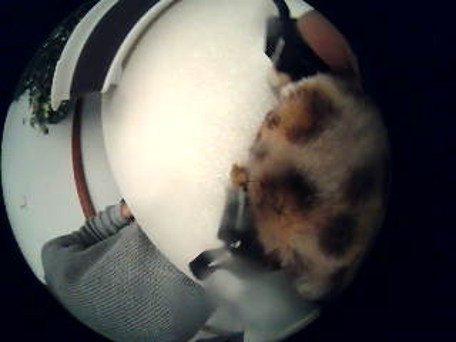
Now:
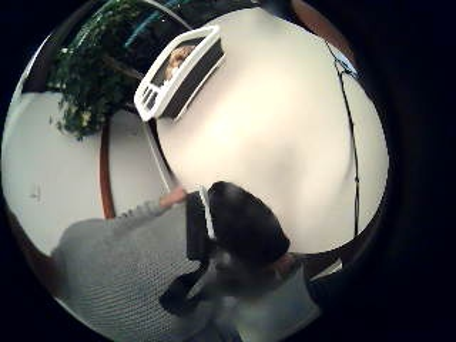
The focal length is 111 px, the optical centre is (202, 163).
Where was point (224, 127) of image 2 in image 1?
[155, 105]
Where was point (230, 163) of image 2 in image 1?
[170, 205]
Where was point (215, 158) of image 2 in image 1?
[146, 184]
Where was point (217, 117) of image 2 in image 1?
[145, 79]
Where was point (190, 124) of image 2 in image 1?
[114, 103]
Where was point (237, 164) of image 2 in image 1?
[185, 215]
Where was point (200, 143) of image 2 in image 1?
[123, 142]
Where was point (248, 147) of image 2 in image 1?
[216, 183]
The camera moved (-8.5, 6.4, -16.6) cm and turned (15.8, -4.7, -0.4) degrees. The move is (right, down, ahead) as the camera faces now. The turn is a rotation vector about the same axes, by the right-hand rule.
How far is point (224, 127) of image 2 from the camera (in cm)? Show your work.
Match in image 1: (155, 105)
Lens distortion: too large to triangulate
Depth by eye ≈ 25.9 cm
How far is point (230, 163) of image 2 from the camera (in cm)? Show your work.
Match in image 1: (170, 205)
Lens distortion: small
Without the rotation = (170, 205) rotated by (-15.8, 4.7, 0.4) degrees = (175, 243)
Parallax in y = 243 − 163 = 80 px
Pixels from centre = 243 − 163 = 80 px
Depth = (focal length × move down − pixels from centre × move ahead) ÷ parallax = (111 × 6.4 − 80 × (-16.6)) ÷ 80 = (710.4 − (-1328)) ÷ 80 = 2038.4 ÷ 80 = 25.5 cm
